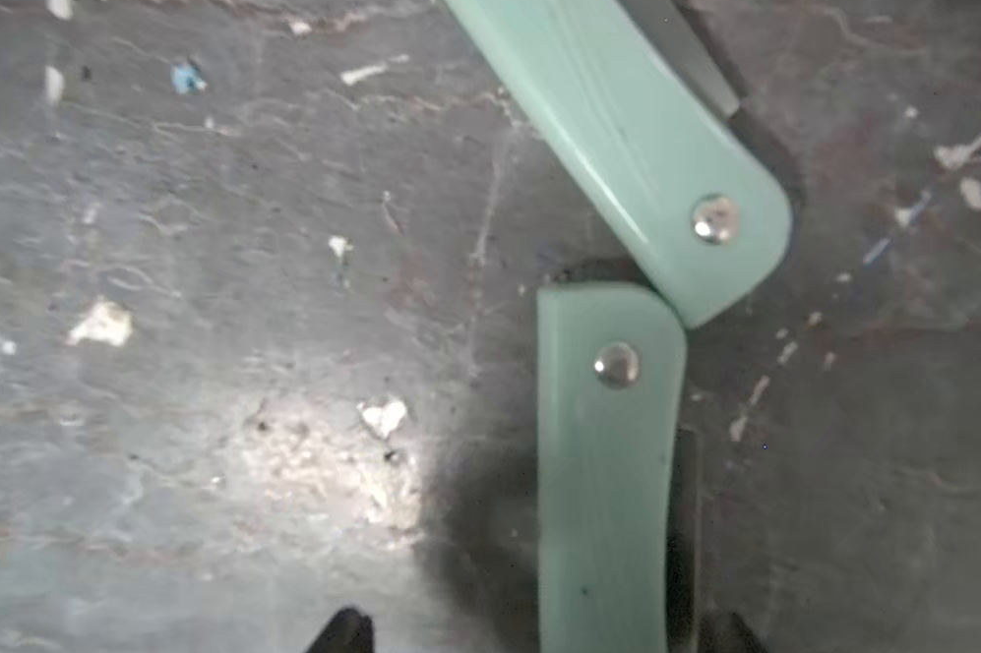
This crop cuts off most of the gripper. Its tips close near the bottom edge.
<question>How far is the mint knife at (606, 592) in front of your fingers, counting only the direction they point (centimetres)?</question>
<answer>0.8</answer>
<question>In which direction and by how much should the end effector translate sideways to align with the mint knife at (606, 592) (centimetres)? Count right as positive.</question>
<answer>+0.9</answer>
